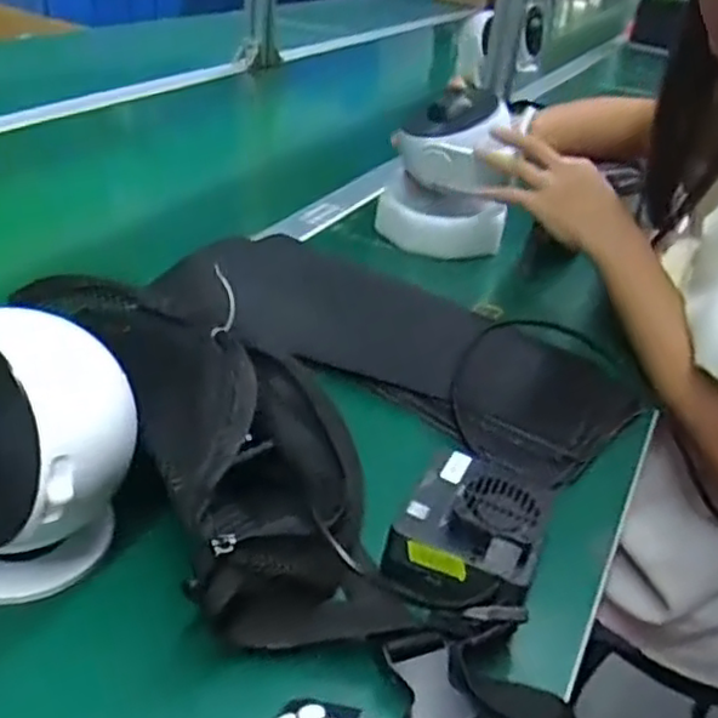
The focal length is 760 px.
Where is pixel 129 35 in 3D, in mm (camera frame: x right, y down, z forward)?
(-395, -556, 1313)

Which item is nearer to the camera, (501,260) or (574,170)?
(574,170)

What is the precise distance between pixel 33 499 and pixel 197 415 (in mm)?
83

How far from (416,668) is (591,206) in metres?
0.409

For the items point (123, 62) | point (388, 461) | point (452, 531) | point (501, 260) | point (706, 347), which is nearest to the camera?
point (452, 531)

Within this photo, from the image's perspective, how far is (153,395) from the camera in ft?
1.255

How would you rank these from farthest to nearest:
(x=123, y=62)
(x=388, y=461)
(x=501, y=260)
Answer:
(x=123, y=62) → (x=501, y=260) → (x=388, y=461)

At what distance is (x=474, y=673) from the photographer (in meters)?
0.353

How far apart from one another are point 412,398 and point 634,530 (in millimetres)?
253

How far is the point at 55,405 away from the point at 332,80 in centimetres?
221.6

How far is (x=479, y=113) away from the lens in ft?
2.362

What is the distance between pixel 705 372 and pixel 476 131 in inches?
11.44

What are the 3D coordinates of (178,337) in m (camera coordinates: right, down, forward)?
(-0.097, -0.011, 0.410)

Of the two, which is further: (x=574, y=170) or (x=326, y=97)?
(x=326, y=97)

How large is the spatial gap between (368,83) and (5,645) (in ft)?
7.562

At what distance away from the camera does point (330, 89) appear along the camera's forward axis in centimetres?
235.5

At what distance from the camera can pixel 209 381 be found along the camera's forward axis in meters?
0.380

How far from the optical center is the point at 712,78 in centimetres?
59.2

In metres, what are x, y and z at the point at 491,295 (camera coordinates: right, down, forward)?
(0.126, -0.060, 0.724)

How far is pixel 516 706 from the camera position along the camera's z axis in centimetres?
34.6

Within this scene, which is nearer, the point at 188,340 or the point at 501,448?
the point at 188,340

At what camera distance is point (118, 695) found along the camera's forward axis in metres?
0.342

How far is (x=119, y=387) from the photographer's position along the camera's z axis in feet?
1.186
